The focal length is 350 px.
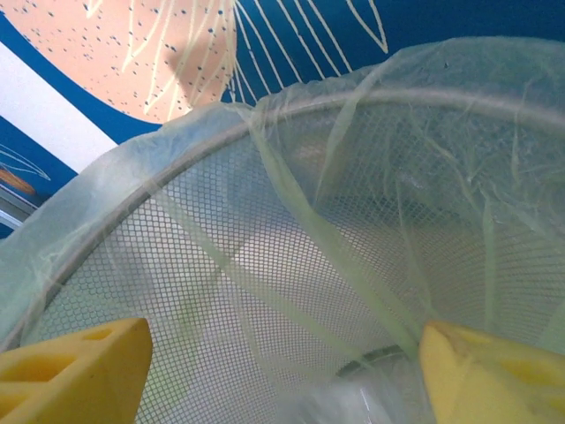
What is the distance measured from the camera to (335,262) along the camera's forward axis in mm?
228

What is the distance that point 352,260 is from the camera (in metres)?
0.223

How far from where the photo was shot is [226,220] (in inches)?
8.05

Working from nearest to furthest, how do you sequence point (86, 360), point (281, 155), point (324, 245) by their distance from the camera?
point (86, 360) < point (281, 155) < point (324, 245)

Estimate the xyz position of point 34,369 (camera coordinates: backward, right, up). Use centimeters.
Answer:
(-7.1, -5.1, -3.3)

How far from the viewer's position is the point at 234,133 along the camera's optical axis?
0.173 metres

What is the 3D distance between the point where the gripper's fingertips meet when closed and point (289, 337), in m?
0.193

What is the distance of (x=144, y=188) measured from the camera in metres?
0.186

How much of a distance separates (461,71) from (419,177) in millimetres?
46

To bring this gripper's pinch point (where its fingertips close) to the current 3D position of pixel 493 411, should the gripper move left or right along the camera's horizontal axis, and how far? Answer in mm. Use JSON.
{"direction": "right", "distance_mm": 38}

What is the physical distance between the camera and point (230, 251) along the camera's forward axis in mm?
218

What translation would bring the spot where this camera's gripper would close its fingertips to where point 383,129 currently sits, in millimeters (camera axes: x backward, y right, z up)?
(-41, 39, 66)

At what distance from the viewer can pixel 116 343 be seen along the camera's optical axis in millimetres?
76

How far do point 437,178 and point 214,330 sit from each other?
0.569 ft

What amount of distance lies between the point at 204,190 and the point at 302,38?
0.304ft

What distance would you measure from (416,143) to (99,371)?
123mm

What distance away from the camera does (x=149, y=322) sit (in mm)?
209

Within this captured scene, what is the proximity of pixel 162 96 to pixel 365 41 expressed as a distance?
146 mm

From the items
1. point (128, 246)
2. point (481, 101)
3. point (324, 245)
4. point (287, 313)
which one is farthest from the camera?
point (287, 313)

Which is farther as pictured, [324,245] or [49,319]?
[324,245]

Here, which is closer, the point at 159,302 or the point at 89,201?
the point at 89,201

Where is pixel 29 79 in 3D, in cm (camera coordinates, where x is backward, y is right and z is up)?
(-27.7, -20.3, 10.7)

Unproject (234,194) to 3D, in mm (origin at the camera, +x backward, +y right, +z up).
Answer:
(-194, -26, 10)

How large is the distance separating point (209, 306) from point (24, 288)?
0.103 meters

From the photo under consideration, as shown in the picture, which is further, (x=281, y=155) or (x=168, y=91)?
(x=168, y=91)

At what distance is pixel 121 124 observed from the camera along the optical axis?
0.943 ft

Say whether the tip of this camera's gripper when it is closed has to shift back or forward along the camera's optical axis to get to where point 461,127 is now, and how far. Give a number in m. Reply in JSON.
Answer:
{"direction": "forward", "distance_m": 0.019}
